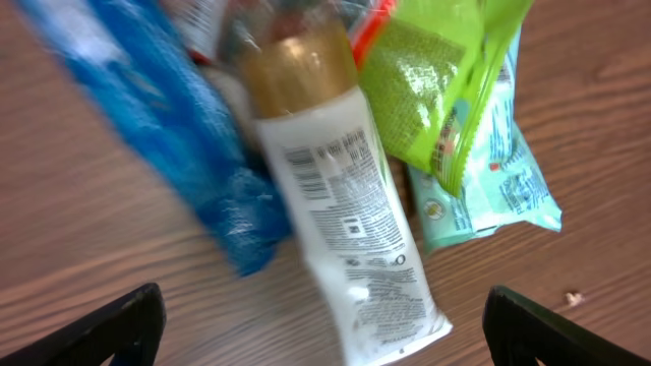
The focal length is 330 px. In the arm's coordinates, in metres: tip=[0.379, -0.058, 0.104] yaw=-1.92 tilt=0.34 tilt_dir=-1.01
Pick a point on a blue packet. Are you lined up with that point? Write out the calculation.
Blue packet: pixel (114, 40)
Spot straight below the gripper: (294, 234)
Gap right in the picture ≈ -0.075 m
Gap up in the picture ≈ 0.087 m
Picture right, in the arm's axes = (cos(yaw), sin(yaw)) = (cos(-1.92), sin(-1.92)) = (-0.342, -0.940)
Picture up, in the arm's axes = (-sin(yaw), cos(yaw)) = (0.940, -0.342)
Move = gap right * picture right + gap up * picture up = -0.075 * (-0.342, -0.940) + 0.087 * (0.940, -0.342) = (0.107, 0.041) m
Goal = tip + move = (0.379, -0.058) + (0.107, 0.041) = (0.486, -0.017) m
Length of the move = sqrt(0.107^2 + 0.041^2) = 0.115 m
Lined up (within 0.02 m)? 0.115 >= 0.02, so no
